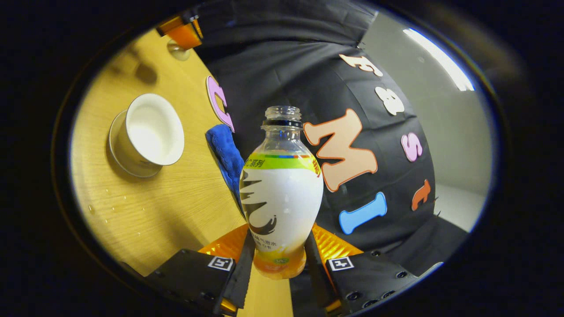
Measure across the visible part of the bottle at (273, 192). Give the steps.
Physical span ≈ 5.2 cm
Opposite edges: (239, 192), (322, 192)
Span in pixels = 322 - 239 = 83 px
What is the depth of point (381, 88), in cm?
67.2
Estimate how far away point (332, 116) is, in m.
0.648
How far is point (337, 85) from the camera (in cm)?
67.6
